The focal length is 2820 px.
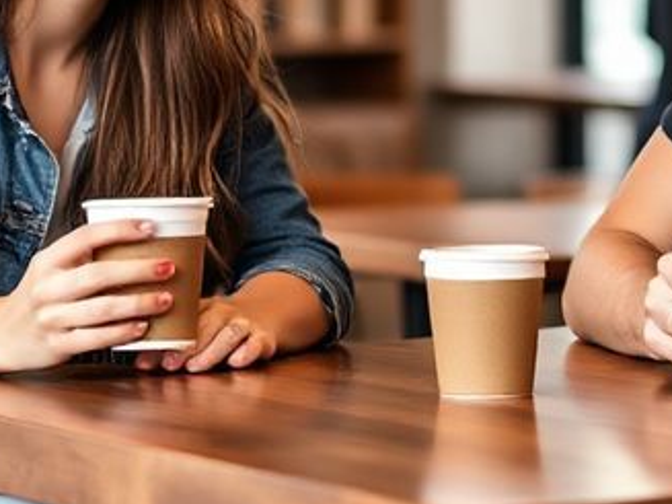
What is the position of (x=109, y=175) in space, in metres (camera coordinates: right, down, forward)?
(-0.18, -0.06, 2.30)

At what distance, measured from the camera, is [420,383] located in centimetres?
196

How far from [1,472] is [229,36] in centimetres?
68

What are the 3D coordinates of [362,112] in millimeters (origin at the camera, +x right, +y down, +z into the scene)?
(87, -454, 9183)

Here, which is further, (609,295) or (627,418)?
(609,295)

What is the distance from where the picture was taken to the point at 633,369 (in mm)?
2049

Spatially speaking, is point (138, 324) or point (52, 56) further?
point (52, 56)

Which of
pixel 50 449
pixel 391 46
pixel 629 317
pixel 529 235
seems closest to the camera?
pixel 50 449

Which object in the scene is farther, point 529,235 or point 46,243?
point 529,235

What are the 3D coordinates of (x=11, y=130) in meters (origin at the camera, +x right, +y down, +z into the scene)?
(-0.26, -0.10, 2.24)

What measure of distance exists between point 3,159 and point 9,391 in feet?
1.15

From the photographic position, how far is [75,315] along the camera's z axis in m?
1.92

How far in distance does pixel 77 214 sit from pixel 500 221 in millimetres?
1799

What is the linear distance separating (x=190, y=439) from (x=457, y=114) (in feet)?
26.2

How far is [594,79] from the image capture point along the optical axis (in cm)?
904

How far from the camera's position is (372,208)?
14.2 feet

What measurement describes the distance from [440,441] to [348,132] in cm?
735

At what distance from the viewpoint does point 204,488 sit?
1.58 m

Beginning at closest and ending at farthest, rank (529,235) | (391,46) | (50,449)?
(50,449), (529,235), (391,46)

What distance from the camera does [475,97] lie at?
9164mm

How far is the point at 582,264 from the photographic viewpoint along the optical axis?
227cm

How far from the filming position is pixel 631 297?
7.08 ft

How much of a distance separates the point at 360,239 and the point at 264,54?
1.29m
